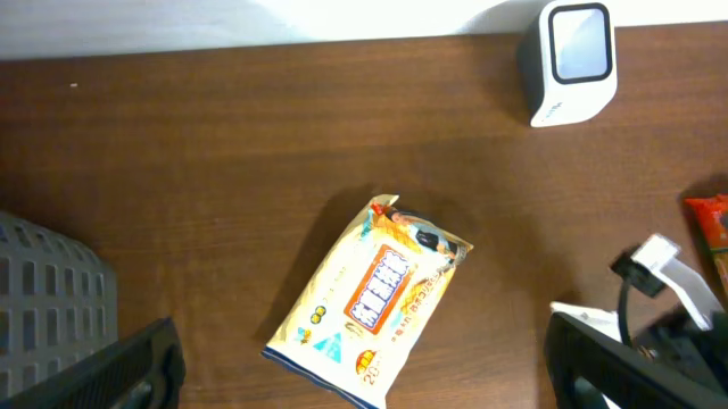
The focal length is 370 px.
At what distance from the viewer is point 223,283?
407mm

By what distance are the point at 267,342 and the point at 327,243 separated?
0.403 feet

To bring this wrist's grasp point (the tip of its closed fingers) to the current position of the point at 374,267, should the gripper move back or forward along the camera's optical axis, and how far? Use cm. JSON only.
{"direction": "forward", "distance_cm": 28.2}

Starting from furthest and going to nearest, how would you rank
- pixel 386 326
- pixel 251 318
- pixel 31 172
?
1. pixel 31 172
2. pixel 251 318
3. pixel 386 326

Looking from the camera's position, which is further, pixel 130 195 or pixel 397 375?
pixel 130 195

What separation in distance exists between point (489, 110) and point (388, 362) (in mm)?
324

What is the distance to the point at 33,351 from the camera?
0.27 m

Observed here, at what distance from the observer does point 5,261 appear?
9.82 inches

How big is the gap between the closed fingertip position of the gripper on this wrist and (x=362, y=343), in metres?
0.29

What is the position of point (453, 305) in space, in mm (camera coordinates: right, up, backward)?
(96, -111, -410)

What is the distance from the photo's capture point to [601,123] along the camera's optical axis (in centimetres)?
47.0

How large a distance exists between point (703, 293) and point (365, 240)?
0.29 m

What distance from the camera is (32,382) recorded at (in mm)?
260

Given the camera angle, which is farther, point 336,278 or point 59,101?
point 59,101

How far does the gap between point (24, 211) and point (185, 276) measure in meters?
0.20

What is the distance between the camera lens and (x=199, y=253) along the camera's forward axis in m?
0.41

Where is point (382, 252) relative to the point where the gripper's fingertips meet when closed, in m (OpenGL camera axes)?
(0.017, -0.014, -0.281)

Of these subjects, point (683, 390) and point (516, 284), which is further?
point (516, 284)

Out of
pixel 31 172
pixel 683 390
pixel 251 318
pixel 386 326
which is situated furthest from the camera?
pixel 31 172

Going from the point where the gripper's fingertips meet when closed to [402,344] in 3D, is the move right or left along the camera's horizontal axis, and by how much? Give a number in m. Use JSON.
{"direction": "right", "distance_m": 0.036}

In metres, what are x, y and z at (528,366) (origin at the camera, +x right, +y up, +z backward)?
(0.175, -0.175, -0.397)

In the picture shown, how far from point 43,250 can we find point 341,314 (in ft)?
0.85

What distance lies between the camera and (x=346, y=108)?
0.46 meters

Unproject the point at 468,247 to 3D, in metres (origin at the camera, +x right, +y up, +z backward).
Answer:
(0.105, -0.043, -0.382)

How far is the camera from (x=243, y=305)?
1.320 ft

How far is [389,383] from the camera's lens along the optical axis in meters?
0.37

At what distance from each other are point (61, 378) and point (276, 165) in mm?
390
